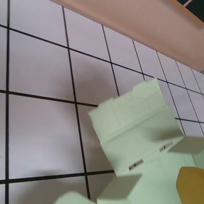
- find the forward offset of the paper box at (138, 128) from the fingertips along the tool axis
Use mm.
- 125 millimeters
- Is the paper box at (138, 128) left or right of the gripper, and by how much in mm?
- right: 69 millimeters
